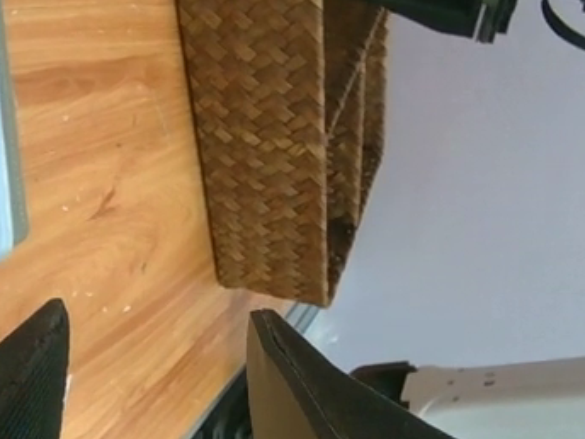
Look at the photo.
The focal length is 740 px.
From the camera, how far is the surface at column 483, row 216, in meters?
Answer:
0.86 m.
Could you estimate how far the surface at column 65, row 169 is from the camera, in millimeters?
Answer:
310 mm.
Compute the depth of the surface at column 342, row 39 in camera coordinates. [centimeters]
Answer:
48 cm.
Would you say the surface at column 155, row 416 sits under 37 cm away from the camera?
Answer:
No.
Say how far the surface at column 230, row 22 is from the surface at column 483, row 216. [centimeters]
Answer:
54 cm.
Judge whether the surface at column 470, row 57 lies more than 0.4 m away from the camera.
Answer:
Yes.
